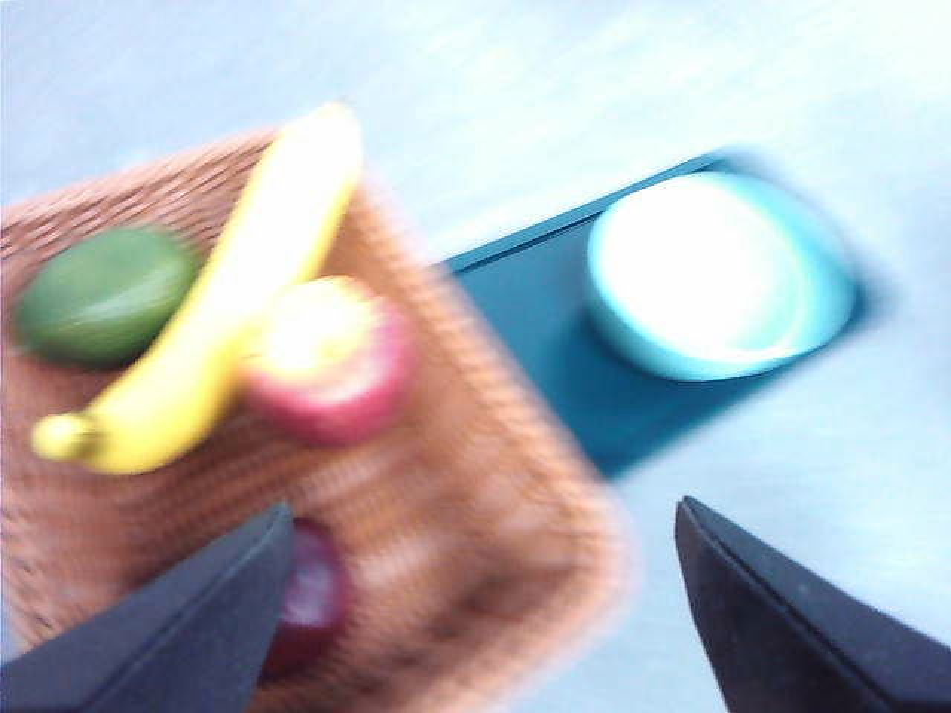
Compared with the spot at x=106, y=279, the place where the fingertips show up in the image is lower.
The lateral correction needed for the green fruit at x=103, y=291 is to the left.
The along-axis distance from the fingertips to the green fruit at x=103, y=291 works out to 18.7 cm.
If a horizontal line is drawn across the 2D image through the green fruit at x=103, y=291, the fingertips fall below it.
